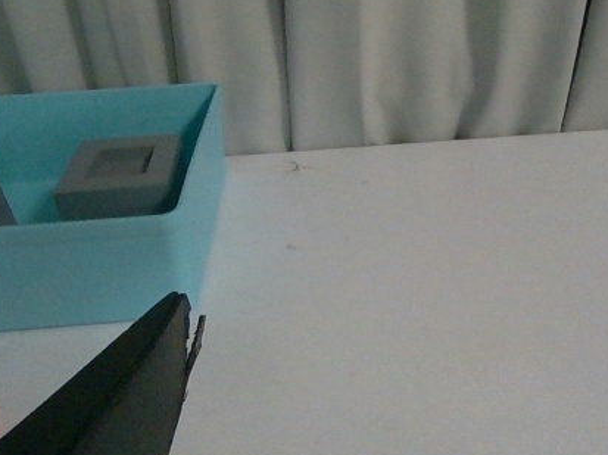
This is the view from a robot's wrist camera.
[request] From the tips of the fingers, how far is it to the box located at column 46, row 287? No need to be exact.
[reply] It's 42 cm.
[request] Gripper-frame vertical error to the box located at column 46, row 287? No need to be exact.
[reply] Move the gripper 23 cm down.
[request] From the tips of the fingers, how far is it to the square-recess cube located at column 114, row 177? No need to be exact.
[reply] It's 44 cm.
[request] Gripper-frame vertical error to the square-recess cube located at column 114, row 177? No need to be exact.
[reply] It's 18 cm down.
